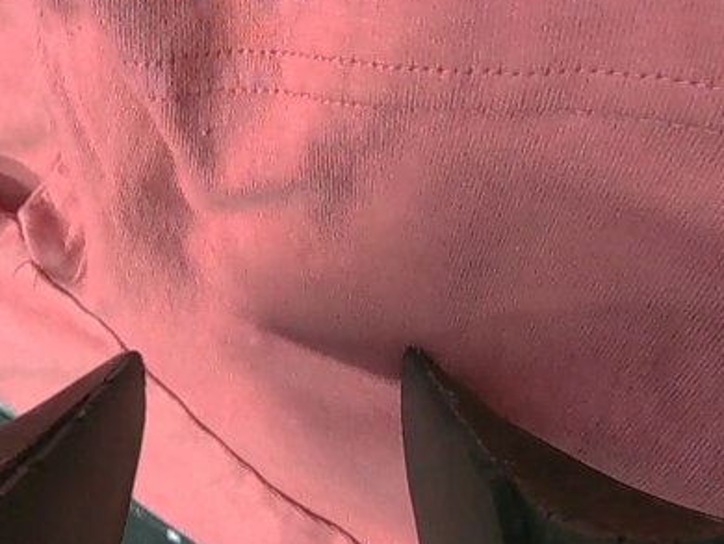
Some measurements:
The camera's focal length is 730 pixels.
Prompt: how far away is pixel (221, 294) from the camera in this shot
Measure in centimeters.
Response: About 15.5 cm from the camera.

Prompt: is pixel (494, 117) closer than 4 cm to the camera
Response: No

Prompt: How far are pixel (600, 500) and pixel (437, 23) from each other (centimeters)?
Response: About 6.7 cm apart.

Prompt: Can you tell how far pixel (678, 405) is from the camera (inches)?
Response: Depth: 4.7 in.

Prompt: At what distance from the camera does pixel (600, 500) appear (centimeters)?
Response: About 7.9 cm.

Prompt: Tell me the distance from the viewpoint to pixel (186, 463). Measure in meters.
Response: Looks like 0.201 m.

